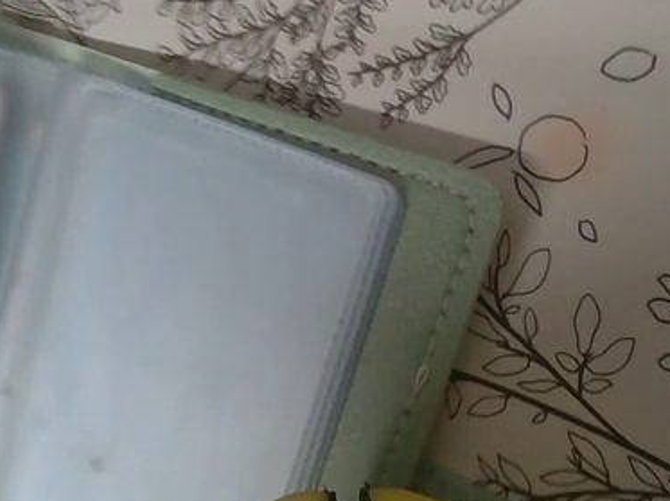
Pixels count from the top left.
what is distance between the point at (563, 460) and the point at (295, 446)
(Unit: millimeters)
38 mm

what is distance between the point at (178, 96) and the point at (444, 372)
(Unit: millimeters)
60 mm

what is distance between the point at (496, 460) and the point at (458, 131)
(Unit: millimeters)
46 mm

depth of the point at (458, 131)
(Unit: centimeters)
9.7 cm

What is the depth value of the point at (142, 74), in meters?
0.116 m

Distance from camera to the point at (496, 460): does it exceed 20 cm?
Nope

